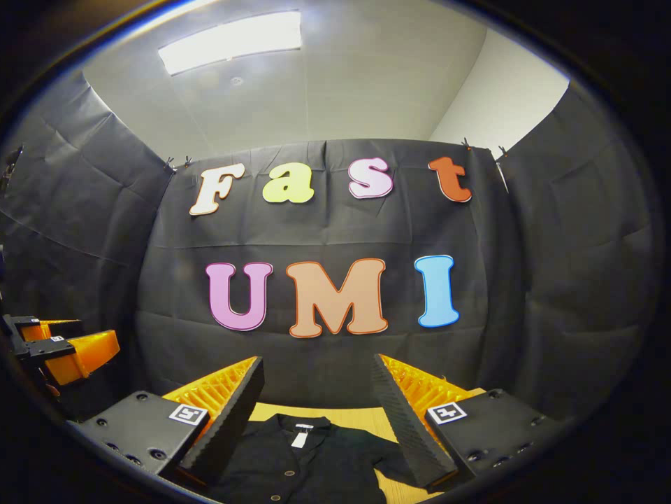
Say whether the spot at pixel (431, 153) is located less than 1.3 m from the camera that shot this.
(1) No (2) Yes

(2) Yes

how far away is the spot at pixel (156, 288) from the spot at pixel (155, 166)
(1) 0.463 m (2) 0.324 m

(1) 0.463 m

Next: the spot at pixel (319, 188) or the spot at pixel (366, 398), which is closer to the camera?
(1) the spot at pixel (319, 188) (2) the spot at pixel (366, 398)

(2) the spot at pixel (366, 398)

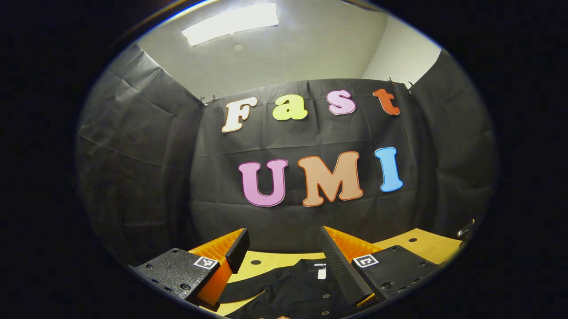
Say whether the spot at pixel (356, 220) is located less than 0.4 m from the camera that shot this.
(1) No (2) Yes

(1) No

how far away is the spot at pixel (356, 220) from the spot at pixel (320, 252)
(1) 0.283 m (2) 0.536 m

(1) 0.283 m

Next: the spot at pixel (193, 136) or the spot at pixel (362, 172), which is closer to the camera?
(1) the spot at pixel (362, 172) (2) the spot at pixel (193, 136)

(1) the spot at pixel (362, 172)

